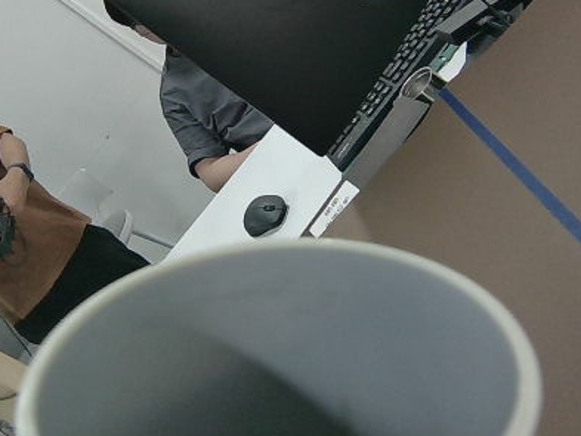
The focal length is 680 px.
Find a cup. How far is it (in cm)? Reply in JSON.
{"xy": [277, 371], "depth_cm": 15.9}
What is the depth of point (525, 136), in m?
0.555
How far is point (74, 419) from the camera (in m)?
0.130
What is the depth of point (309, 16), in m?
0.754
